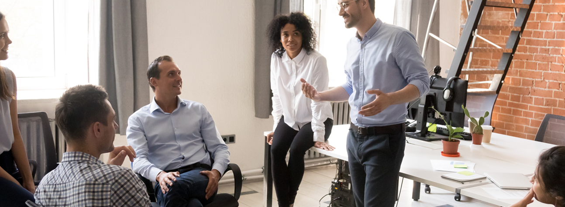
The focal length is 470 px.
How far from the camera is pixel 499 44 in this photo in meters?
5.08

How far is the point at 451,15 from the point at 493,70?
182cm

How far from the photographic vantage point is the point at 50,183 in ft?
4.76

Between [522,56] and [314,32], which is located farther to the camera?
[522,56]

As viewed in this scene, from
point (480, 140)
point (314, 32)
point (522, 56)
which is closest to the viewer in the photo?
point (480, 140)

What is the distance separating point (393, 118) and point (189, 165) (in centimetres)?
105

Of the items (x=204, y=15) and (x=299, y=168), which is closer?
(x=299, y=168)

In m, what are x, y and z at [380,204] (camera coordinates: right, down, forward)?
(0.42, 0.44, 2.05)

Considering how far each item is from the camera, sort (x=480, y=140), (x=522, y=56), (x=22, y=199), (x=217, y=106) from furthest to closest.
(x=522, y=56) > (x=217, y=106) > (x=480, y=140) > (x=22, y=199)

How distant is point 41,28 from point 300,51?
186cm

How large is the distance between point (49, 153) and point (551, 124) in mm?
3159

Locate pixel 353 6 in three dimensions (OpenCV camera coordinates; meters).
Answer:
(0.32, -0.44, 2.11)

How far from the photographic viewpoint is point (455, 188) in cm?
192

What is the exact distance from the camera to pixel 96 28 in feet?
10.9

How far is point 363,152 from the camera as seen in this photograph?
2121mm

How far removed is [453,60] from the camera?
12.3 feet

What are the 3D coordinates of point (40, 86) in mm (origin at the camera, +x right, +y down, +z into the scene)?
(-1731, -124, 3431)

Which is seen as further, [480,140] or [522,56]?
[522,56]

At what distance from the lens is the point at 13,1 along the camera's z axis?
327cm

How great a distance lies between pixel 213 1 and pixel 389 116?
222 cm

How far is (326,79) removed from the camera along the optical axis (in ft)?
10.0

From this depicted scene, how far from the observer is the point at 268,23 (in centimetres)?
399

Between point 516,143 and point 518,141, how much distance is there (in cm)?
6
